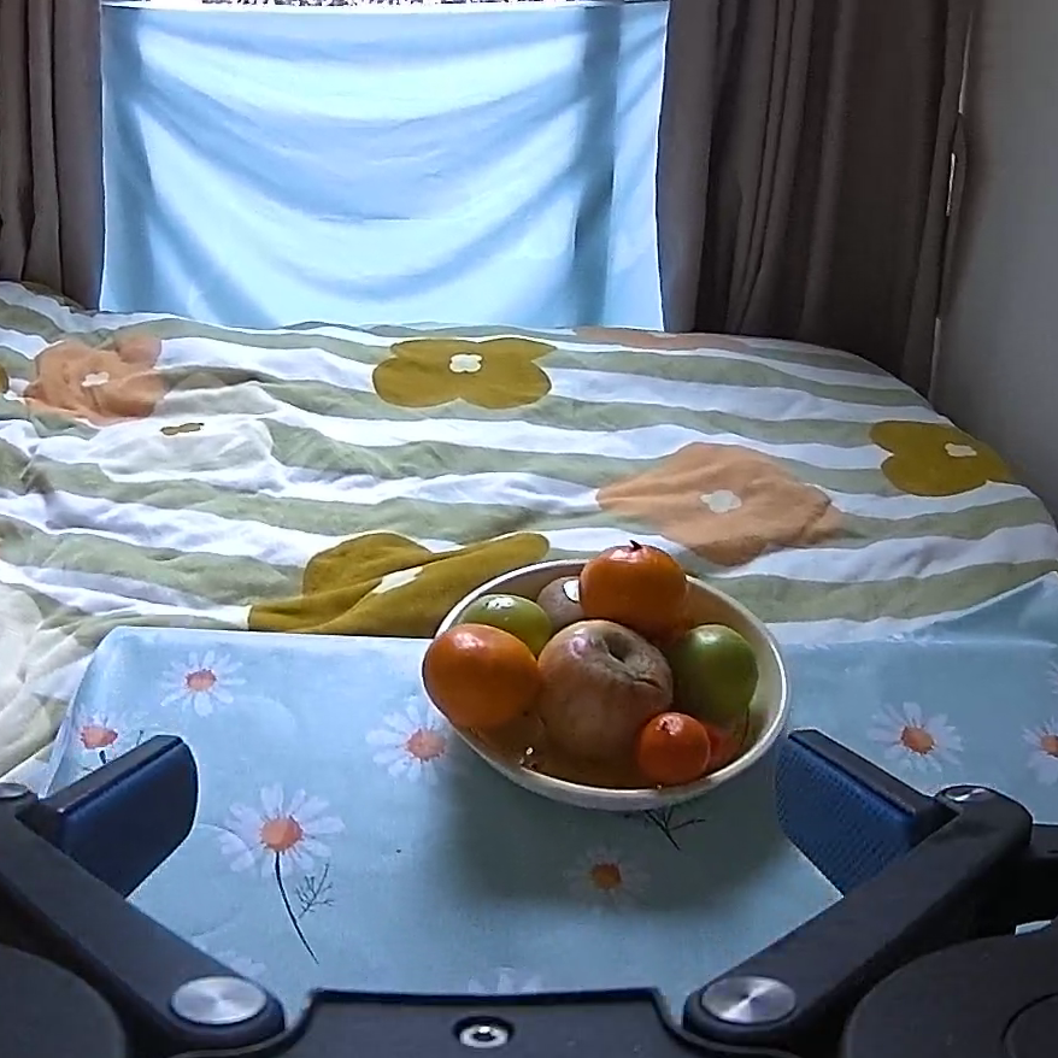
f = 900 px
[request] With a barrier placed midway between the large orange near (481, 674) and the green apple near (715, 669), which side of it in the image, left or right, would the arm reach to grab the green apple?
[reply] right
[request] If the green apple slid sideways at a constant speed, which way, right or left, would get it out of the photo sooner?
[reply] right
